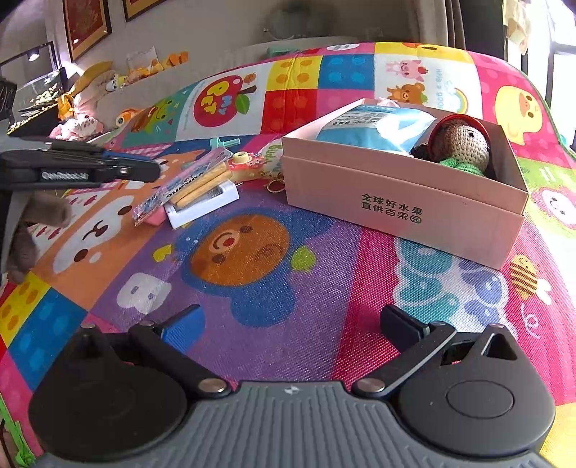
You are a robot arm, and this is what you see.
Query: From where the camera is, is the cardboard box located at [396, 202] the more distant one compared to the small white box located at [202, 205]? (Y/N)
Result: N
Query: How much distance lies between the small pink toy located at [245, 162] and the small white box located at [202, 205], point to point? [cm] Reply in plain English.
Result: Measured in 3D, the distance from the small pink toy located at [245, 162] to the small white box located at [202, 205] is 8.6 cm.
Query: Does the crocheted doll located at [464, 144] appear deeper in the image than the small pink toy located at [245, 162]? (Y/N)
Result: N
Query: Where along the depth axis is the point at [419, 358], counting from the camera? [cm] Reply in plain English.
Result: The z-distance from the camera to the point at [419, 358] is 6.7 cm.
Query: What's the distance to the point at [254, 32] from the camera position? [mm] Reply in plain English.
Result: The z-distance from the camera to the point at [254, 32] is 1045 mm.
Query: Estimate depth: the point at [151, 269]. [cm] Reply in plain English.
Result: The camera is separated from the point at [151, 269] by 21.0 cm.
